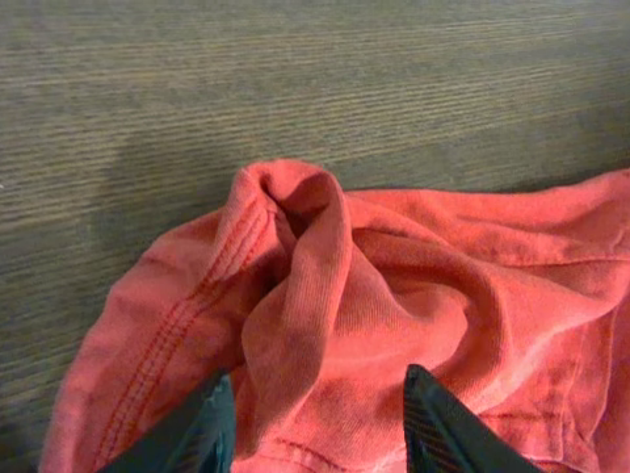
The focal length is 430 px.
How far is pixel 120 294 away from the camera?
0.14m

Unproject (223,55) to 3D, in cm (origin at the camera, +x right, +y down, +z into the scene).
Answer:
(-3.8, -7.6, 18.0)

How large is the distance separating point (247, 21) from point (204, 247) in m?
0.11

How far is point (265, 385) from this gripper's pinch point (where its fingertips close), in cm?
3.5

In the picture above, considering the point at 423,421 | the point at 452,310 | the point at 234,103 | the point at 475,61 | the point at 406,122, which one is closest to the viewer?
the point at 423,421

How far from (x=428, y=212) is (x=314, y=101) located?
0.07 metres

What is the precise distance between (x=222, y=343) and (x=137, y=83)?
106 mm

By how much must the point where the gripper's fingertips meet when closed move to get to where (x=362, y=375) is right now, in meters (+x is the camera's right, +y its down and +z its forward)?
(0.015, 0.012, 0.045)

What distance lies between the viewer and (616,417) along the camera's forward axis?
0.600ft

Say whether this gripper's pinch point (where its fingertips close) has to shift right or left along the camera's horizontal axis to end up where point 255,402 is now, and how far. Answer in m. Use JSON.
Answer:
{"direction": "left", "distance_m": 0.018}

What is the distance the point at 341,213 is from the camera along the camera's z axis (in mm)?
140

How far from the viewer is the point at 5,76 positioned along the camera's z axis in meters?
0.15

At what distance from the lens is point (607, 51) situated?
25.0 centimetres

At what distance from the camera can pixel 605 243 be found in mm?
194

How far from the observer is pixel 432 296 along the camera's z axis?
0.16 metres

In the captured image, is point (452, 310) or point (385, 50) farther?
point (385, 50)

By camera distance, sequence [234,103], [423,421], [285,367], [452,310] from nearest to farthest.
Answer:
[423,421]
[285,367]
[452,310]
[234,103]

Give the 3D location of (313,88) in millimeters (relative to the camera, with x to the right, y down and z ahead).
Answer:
(-1, -65, 188)

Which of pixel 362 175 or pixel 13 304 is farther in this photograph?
pixel 362 175

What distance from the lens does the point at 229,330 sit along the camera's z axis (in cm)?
14.0

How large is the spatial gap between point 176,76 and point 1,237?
0.282ft

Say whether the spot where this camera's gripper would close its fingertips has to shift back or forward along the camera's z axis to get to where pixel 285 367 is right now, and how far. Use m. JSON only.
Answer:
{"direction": "forward", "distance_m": 0.029}

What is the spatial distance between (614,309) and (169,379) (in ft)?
0.64

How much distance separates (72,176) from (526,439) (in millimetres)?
201

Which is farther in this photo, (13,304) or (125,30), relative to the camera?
(125,30)

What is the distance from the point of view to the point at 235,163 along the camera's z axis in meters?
0.17

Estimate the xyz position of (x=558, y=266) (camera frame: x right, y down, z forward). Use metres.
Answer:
(0.110, 0.013, 0.189)
